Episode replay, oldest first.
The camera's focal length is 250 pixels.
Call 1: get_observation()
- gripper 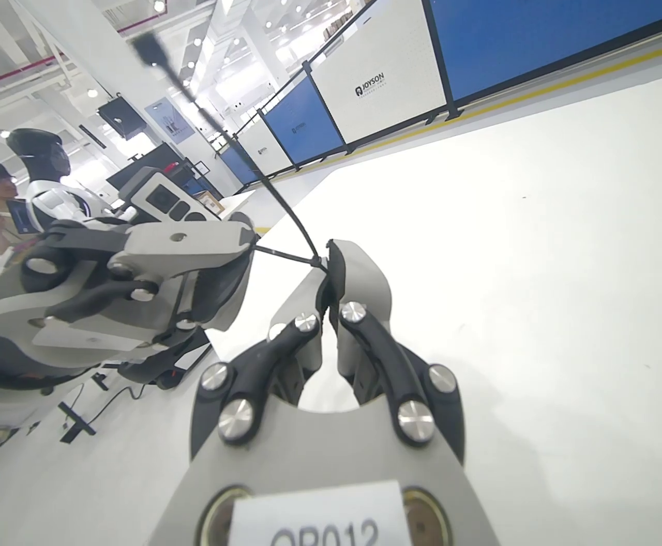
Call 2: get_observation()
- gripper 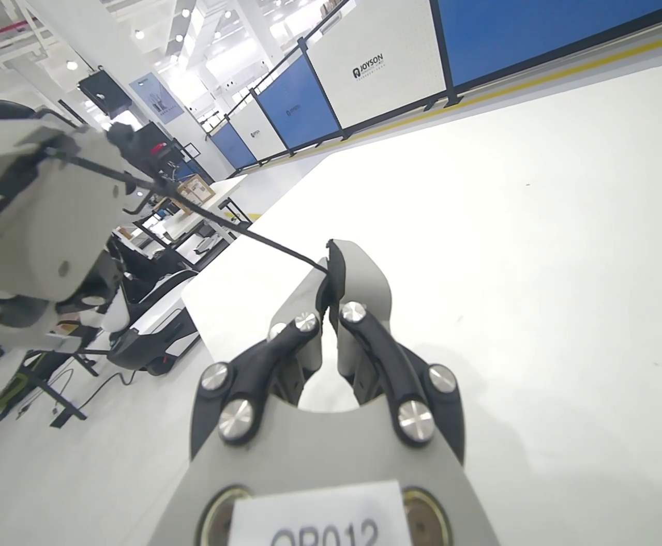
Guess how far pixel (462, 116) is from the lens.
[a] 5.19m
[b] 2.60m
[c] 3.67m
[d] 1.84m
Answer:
[d] 1.84m
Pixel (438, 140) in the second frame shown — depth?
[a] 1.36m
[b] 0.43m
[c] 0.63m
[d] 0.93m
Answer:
[b] 0.43m
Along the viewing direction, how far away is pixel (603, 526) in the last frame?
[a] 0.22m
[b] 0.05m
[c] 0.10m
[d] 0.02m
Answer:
[c] 0.10m
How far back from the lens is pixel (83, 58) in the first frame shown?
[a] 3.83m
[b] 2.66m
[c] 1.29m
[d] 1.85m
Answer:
[a] 3.83m
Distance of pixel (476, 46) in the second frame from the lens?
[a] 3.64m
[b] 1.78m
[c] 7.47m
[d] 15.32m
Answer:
[b] 1.78m
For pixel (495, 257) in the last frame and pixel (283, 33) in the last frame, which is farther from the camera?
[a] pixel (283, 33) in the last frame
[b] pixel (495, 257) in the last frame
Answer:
[a] pixel (283, 33) in the last frame
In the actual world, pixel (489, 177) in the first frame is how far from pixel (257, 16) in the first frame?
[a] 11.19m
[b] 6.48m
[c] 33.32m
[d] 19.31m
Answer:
[b] 6.48m
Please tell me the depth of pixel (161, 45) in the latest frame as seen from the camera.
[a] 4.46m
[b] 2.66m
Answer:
[a] 4.46m
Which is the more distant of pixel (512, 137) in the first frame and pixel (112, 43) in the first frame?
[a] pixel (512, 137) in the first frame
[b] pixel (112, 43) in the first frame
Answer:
[b] pixel (112, 43) in the first frame
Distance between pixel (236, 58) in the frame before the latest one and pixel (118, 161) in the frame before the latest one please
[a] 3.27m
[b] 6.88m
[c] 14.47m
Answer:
[a] 3.27m
